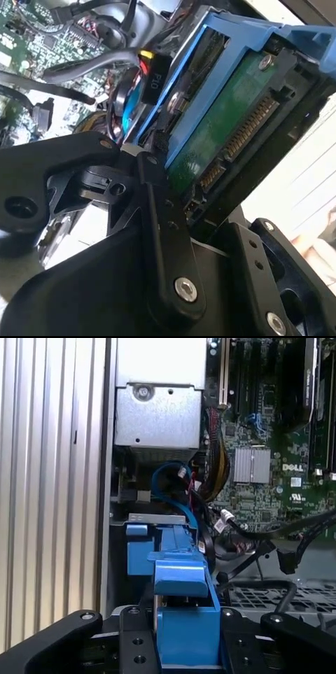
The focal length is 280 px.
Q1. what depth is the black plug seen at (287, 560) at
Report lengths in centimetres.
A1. roughly 17.5cm

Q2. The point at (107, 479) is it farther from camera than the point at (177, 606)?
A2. yes

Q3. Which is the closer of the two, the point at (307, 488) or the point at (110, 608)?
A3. the point at (110, 608)

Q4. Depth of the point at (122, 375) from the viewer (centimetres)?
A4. roughly 20.1cm

